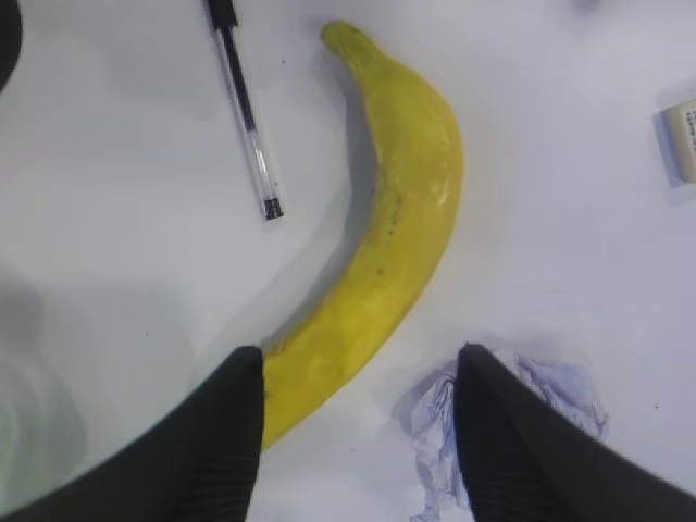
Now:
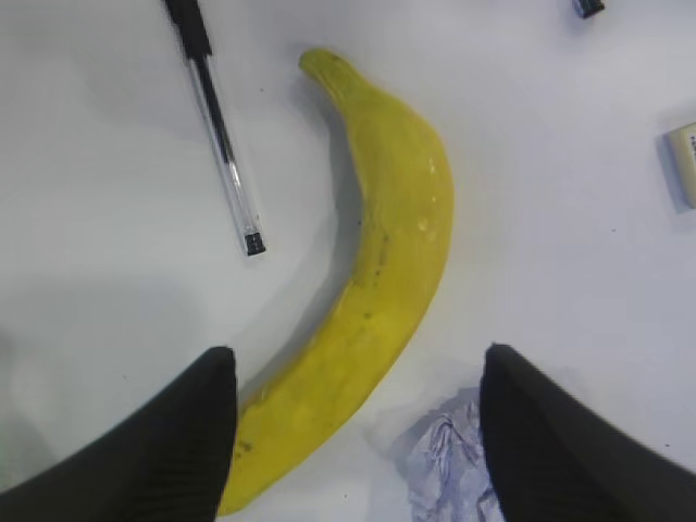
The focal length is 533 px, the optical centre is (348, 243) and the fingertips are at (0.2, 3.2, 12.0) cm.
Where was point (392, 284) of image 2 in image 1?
[403, 243]
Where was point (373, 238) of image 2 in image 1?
[387, 200]
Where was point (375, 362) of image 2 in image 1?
[387, 316]
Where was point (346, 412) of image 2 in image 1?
[359, 363]
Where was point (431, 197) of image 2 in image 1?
[442, 163]
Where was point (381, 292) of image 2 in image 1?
[393, 250]
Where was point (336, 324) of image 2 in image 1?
[350, 281]
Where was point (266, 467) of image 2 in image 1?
[284, 414]
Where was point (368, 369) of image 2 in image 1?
[380, 322]
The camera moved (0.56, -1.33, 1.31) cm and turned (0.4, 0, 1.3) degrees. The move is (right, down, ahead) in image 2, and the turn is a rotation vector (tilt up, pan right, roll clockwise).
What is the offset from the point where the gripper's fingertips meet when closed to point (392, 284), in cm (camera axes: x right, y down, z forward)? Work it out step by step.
Same point in image 1: (403, 243)
Lens distortion: small
With the camera's turn undone = (403, 243) rotated by (-0.4, 0, -1.3) degrees = (403, 245)
Shift in y = 245 - 284 = -39 px
Pixels from centre = 245 - 243 = 2 px
Depth = (focal length * move down - pixels from centre * move ahead) / shift = (533 * (-1.33) - 2 * 1.31) / (-39) = (-708.89 - 2.62) / (-39) = -711.51 / (-39) = 18.2 cm
Right of the camera = (x - centre x) * depth / focal length = (392 - 348) * 18.2 / 533 = 1.5 cm
Down from the camera = (y - centre y) * depth / focal length = (284 - 243) * 18.2 / 533 = 1.4 cm
Offset = (right, down, depth) - fingertips = (1.5, 1.4, 18.2) - (0.2, 3.2, 12.0) = (1.3, -1.8, 6.2) cm
Between the fingers? no
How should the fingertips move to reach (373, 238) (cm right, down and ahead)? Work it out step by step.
Same point in image 1: (387, 200)
Lens distortion: small
With the camera's turn undone = (387, 200) rotated by (-0.4, 0, -1.3) degrees = (386, 203)
Shift in y = 203 - 238 = -35 px
Pixels from centre = 203 - 243 = -40 px
Depth = (focal length * move down - pixels from centre * move ahead) / shift = (533 * (-1.33) - (-40) * 1.31) / (-35) = (-708.89 - (-52.4)) / (-35) = -656.49 / (-35) = 18.8 cm
Right of the camera = (x - centre x) * depth / focal length = (373 - 348) * 18.8 / 533 = 0.9 cm
Down from the camera = (y - centre y) * depth / focal length = (238 - 243) * 18.8 / 533 = -0.2 cm
Offset = (right, down, depth) - fingertips = (0.9, -0.2, 18.8) - (0.2, 3.2, 12.0) = (0.7, -3.4, 6.8) cm
Between the fingers? no
